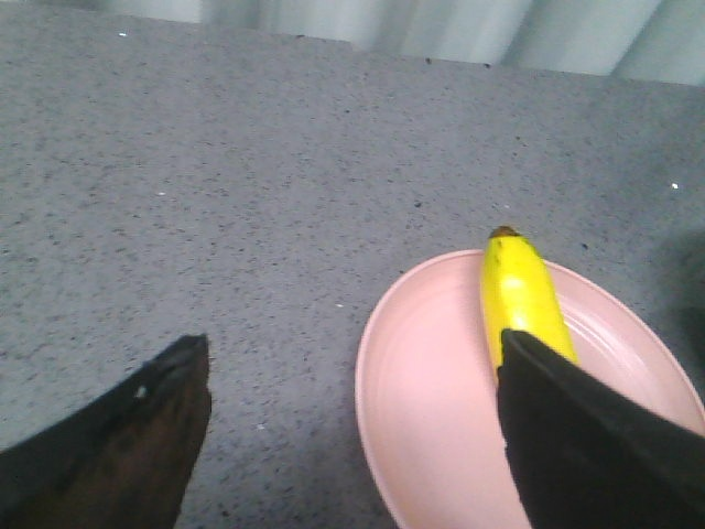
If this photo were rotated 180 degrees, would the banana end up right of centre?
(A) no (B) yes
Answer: (A) no
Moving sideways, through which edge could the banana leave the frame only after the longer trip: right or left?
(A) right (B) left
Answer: (B) left
